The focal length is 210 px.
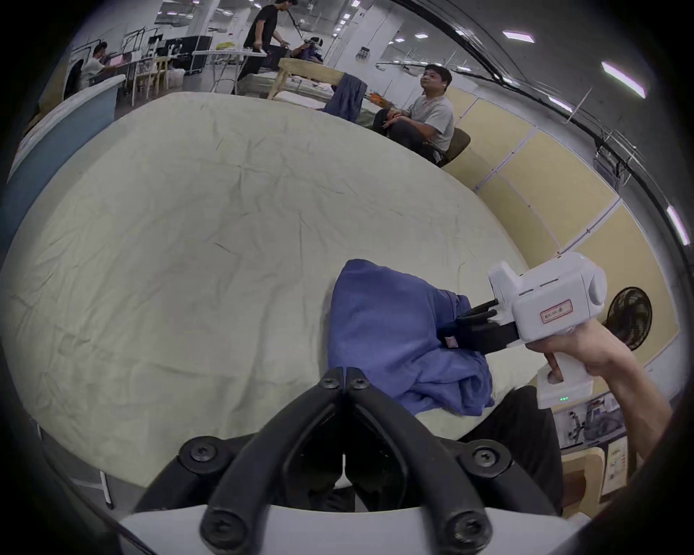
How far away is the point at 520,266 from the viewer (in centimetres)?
80.8

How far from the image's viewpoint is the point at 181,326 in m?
0.156

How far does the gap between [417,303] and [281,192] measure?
27.3cm

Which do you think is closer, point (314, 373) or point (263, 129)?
point (314, 373)

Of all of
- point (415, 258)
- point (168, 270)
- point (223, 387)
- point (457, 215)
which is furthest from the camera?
point (457, 215)

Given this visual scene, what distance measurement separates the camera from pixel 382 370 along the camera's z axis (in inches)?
6.74

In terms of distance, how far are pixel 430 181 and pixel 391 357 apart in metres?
0.788

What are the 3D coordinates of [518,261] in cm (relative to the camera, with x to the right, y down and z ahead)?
(89.3, -9.2, 83.1)

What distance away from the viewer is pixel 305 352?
7.97 inches

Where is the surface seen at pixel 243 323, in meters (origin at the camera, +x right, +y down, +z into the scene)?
(-0.106, 0.046, 0.189)

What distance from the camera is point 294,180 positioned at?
1.149ft

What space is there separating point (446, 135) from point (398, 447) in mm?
1755

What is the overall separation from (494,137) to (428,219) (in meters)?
1.998

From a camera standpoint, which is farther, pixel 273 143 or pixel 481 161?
pixel 481 161

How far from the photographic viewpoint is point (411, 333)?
0.680 ft

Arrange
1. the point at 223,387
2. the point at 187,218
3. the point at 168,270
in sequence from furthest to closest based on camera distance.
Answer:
1. the point at 187,218
2. the point at 168,270
3. the point at 223,387

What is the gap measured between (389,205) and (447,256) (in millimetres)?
180

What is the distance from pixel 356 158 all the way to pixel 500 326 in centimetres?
55.6

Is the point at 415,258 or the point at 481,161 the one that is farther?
the point at 481,161

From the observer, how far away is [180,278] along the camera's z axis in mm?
178

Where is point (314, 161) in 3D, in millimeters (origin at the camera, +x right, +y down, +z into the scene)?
(-75, -271, 422)

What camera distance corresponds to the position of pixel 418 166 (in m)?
0.805

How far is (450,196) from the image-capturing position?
0.753 meters
